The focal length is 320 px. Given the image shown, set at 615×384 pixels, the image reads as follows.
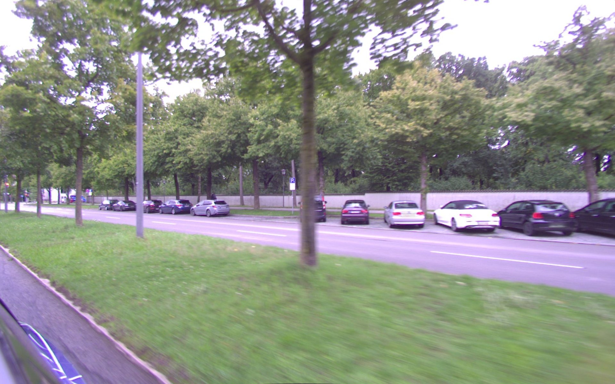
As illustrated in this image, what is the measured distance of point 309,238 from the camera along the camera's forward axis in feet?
41.3

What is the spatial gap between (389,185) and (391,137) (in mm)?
14367

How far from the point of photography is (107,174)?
39.4 meters

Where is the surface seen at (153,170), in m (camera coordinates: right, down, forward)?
(-16.58, -2.23, 35.51)

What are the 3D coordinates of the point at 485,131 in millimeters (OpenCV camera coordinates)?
(11920, -3790, 20829)

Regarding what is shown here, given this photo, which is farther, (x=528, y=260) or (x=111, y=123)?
(x=111, y=123)

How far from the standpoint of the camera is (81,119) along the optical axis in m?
11.4

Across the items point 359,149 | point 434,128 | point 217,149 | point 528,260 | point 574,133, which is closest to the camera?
point 528,260

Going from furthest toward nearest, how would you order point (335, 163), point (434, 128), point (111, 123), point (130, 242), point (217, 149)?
point (217, 149) > point (335, 163) > point (434, 128) > point (111, 123) > point (130, 242)

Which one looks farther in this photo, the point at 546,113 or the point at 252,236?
the point at 546,113

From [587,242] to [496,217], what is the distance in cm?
315

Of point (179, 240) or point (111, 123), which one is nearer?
point (179, 240)

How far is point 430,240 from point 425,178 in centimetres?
902

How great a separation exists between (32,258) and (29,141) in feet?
28.2

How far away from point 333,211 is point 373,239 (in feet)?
60.6

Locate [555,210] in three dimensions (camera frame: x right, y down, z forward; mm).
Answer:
(10129, 765, 12789)

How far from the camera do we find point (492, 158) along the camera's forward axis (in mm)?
29777

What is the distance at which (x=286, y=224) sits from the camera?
21.2 metres

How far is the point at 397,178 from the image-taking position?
32956 millimetres

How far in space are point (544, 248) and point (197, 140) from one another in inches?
929

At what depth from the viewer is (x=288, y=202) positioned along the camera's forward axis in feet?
139

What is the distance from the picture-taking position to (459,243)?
11.3m

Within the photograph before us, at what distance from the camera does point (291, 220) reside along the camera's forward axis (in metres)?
24.3
